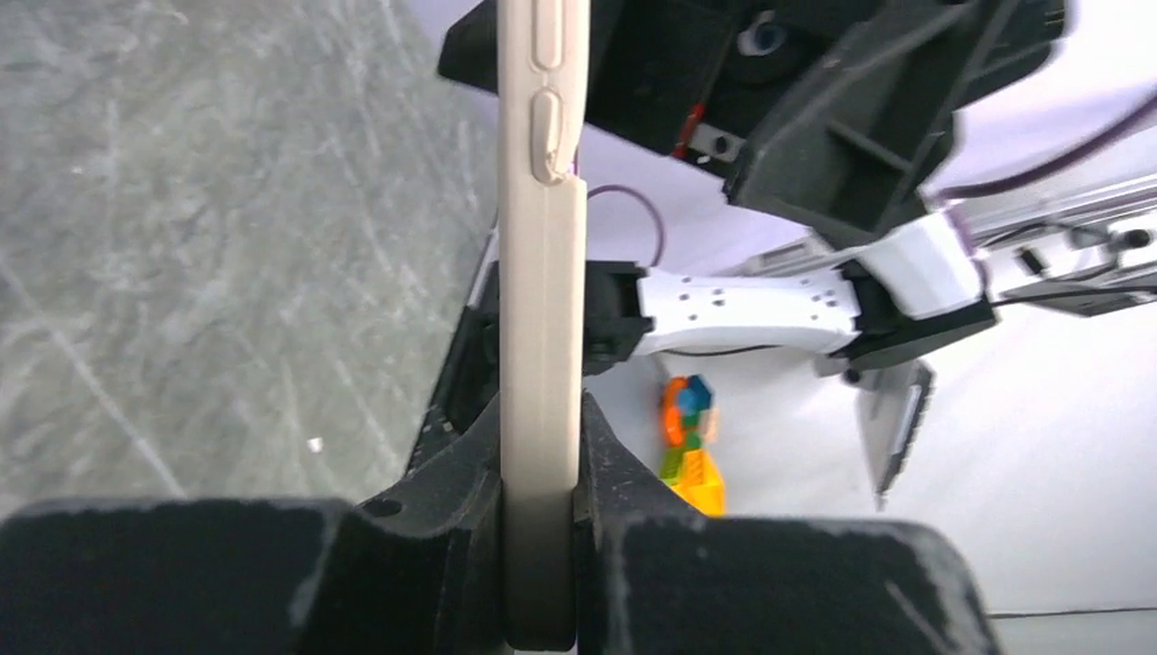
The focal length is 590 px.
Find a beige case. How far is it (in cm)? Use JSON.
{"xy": [543, 26], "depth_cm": 7.1}
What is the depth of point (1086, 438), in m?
1.24
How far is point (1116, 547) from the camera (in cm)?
155.1
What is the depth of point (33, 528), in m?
0.03
